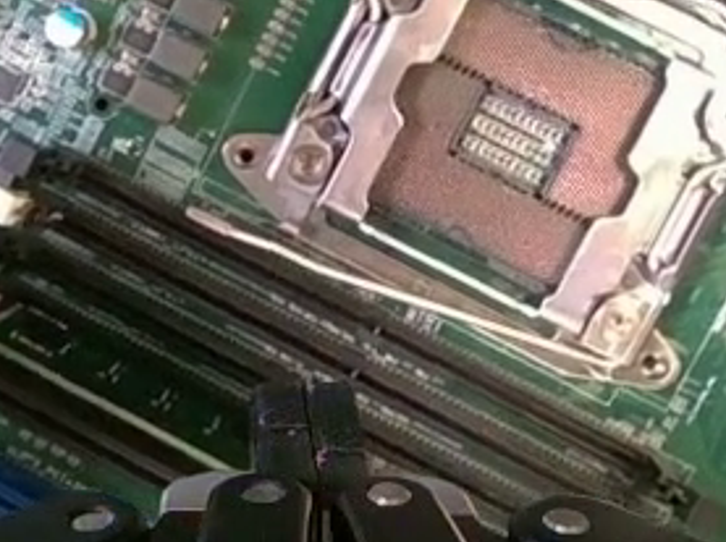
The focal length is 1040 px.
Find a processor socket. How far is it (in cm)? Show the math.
Pixel: (517, 140)
Edges: (319, 69), (712, 214)
Span in pixels = sqrt((712 - 319)^2 + (214 - 69)^2) = 419 px
Actual span ≈ 8.3 cm
Depth = focal length * actual span / span in pixels = 1040 * 8.3 / 419 = 20.6 cm
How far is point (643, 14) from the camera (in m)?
0.207
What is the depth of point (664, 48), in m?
0.202
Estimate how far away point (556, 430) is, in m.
0.205
